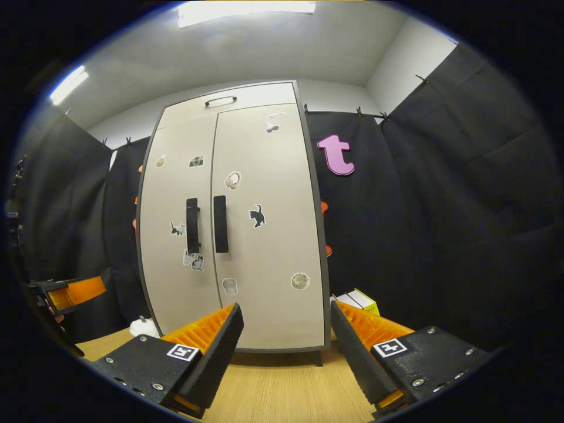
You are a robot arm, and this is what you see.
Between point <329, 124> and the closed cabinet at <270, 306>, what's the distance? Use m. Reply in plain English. I'd say 1.102 metres.
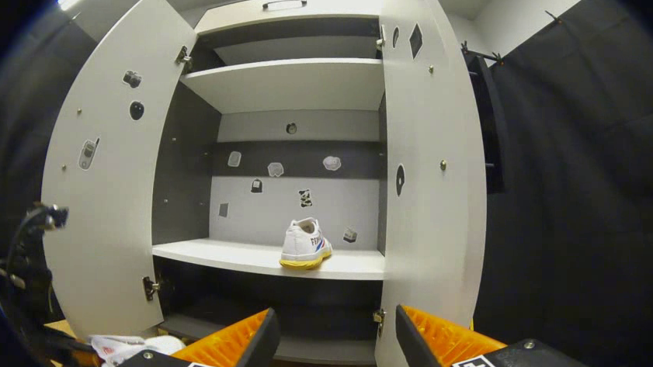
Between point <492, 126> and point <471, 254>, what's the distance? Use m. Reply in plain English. I'd say 0.964 metres.
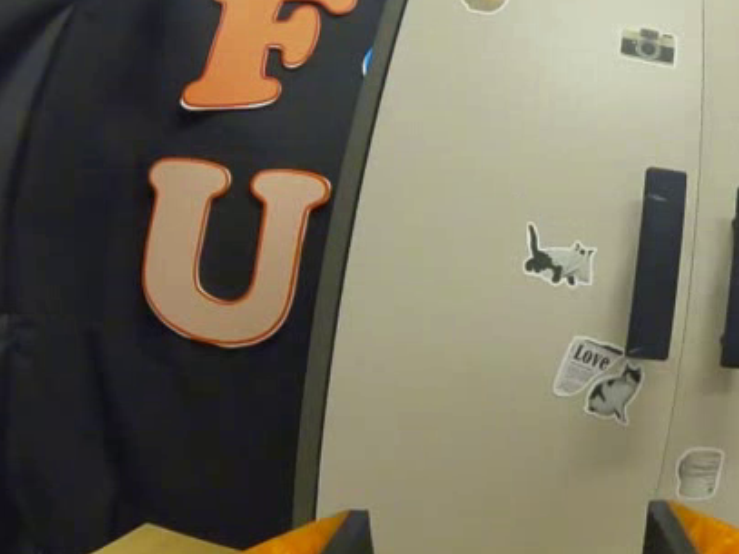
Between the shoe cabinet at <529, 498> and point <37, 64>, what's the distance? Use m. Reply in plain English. I'd say 1.069 metres.
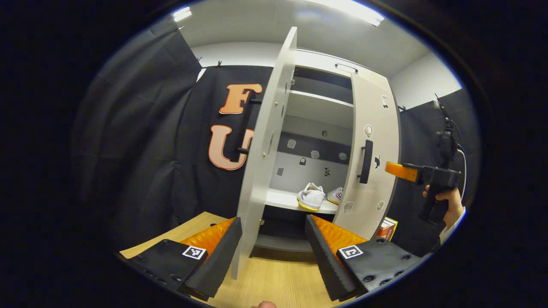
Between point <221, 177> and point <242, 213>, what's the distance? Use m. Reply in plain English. I'd say 0.786 metres.
